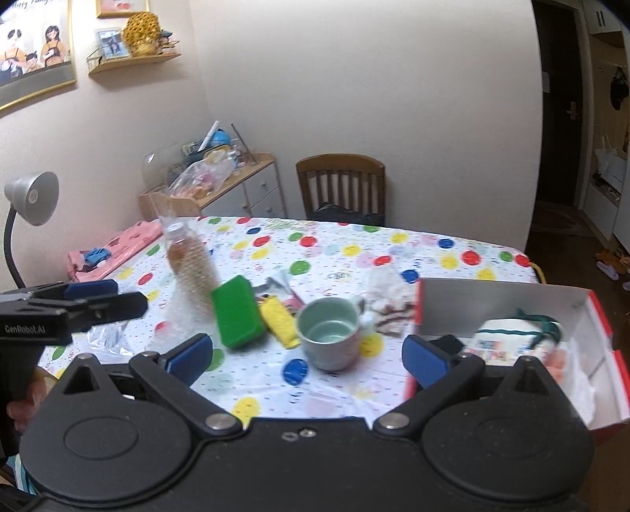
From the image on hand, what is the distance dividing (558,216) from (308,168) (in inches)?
93.52

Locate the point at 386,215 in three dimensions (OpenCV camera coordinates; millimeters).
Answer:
(376, -256, 1371)

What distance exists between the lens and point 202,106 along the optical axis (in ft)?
4.246

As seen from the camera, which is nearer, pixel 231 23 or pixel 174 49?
pixel 174 49

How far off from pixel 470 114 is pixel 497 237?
592 mm

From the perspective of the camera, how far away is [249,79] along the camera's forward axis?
1188 millimetres

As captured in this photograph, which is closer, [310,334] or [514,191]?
[310,334]

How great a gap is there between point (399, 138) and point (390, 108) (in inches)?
5.39

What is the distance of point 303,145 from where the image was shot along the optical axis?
131.5 cm

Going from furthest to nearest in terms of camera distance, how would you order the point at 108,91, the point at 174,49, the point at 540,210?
the point at 540,210, the point at 174,49, the point at 108,91

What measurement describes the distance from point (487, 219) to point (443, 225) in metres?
0.221

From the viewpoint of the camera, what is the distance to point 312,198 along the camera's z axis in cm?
144.8

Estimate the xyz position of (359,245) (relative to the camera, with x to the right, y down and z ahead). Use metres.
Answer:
(0.112, -0.052, 0.649)

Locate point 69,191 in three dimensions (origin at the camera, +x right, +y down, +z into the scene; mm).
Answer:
(-851, -274, 758)

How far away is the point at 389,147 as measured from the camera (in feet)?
3.863

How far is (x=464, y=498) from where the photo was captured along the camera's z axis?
32 mm

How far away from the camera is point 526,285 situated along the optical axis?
1.026ft

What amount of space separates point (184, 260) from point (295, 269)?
24.0cm

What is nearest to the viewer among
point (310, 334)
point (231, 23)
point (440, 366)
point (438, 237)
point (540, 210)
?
point (440, 366)

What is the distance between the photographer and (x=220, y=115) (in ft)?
4.433

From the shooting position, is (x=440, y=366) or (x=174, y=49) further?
(x=174, y=49)

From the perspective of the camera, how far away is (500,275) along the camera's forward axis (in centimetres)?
48.7

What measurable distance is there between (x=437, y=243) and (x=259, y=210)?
915mm
